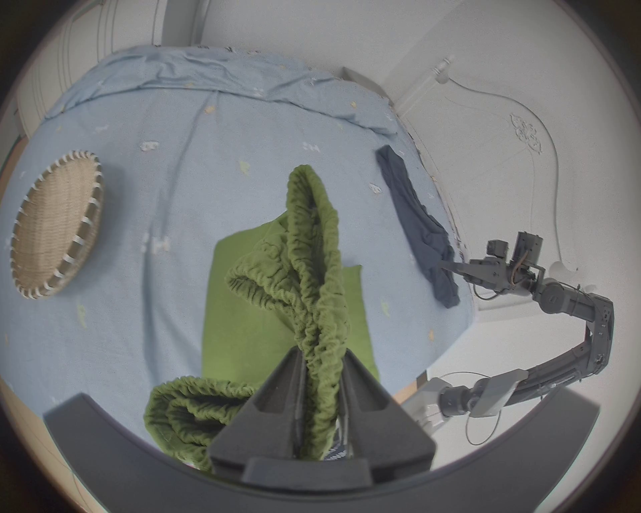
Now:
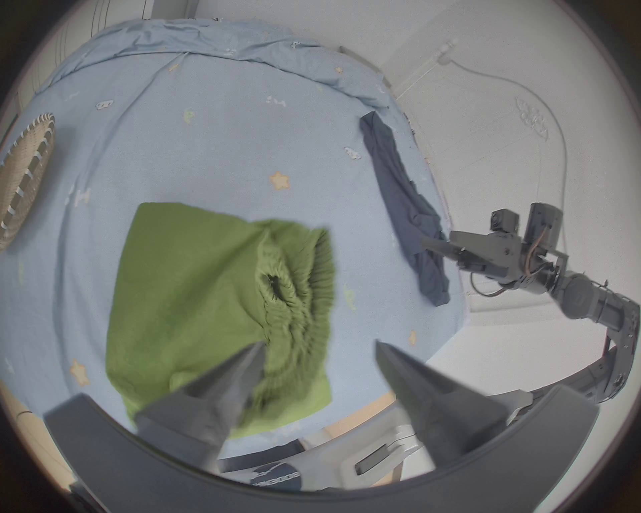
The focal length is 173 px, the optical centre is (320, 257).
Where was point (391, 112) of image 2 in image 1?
[399, 137]
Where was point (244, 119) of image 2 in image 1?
[292, 168]
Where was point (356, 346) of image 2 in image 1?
[392, 343]
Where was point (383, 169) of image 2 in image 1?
[399, 198]
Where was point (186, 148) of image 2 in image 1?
[254, 199]
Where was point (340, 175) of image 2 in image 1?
[369, 211]
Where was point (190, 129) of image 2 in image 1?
[252, 181]
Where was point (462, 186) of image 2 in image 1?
[465, 200]
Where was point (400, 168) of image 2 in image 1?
[412, 195]
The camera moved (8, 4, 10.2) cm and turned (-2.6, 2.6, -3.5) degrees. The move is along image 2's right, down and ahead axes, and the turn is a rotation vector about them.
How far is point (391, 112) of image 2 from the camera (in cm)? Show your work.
Same point in image 1: (399, 137)
Lens distortion: too large to triangulate
Depth by eye ≈ 66.0 cm
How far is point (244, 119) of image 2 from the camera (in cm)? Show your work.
Same point in image 1: (292, 168)
Lens distortion: too large to triangulate
Depth by eye ≈ 26.8 cm
